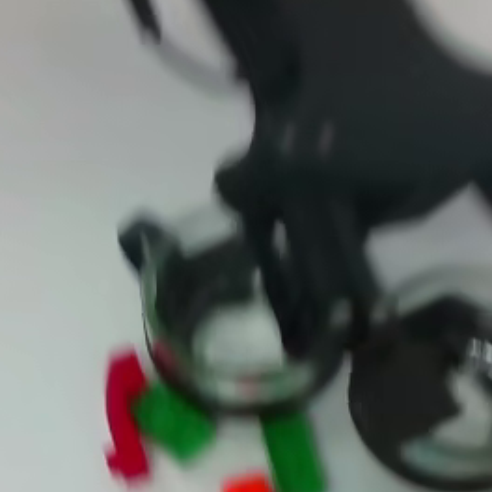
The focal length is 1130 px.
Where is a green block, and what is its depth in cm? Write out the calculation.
Pixel: (299, 476)
Endpoints: (271, 463), (315, 454)
Span in pixels = √((315 − 271)² + (463 − 454)²) = 45 px
Physical span ≈ 1.6 cm
Distance from the camera = focal length × physical span ÷ span in pixels = 1130 × 1.6 ÷ 45 = 40.2 cm
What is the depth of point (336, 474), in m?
0.406
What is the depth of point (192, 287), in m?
0.422
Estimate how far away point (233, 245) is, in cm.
41.8
